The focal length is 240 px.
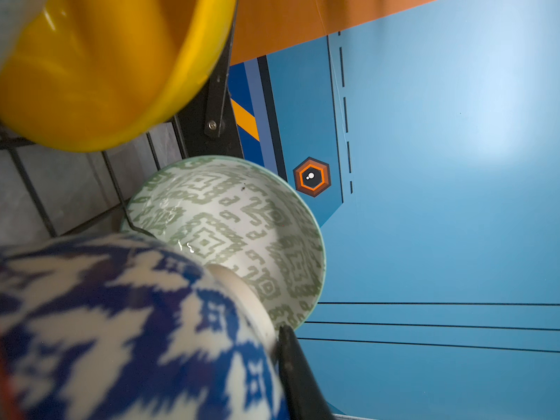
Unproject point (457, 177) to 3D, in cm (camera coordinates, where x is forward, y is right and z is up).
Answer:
(27.5, 19.0, 3.4)

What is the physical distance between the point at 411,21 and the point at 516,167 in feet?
0.570

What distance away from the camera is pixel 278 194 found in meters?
0.139

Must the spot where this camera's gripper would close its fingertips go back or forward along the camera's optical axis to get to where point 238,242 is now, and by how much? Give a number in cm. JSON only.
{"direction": "forward", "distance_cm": 8.5}

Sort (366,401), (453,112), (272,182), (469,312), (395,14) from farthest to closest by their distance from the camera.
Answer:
(366,401), (469,312), (453,112), (395,14), (272,182)

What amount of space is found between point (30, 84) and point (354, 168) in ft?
0.901

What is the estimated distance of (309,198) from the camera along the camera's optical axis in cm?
30.9

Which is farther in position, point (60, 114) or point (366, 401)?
point (366, 401)

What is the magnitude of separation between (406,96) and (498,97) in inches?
3.11

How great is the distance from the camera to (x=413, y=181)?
0.929 ft

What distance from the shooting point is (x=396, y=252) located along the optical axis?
321 mm

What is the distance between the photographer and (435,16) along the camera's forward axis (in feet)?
0.730

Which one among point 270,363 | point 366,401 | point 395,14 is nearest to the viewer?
point 270,363

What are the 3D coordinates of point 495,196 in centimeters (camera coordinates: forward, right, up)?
(27.7, 22.9, 1.5)

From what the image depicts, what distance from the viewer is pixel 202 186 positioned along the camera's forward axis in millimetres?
154

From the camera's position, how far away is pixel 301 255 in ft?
0.498

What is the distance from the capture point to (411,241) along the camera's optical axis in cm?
31.2

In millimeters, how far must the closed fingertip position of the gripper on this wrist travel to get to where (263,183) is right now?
77

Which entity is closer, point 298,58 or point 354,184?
point 298,58

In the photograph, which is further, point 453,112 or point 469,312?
point 469,312

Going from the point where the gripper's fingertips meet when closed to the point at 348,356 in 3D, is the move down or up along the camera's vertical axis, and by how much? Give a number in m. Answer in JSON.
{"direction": "down", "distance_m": 0.176}

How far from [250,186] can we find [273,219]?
0.028 metres

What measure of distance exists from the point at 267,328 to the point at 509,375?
0.466 meters

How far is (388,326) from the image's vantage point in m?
0.368

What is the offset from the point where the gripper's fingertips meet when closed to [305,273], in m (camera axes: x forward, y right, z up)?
(0.053, 0.025, 0.011)

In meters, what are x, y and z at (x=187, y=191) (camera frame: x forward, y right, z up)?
(0.151, -0.062, 0.012)

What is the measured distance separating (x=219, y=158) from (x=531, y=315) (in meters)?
0.424
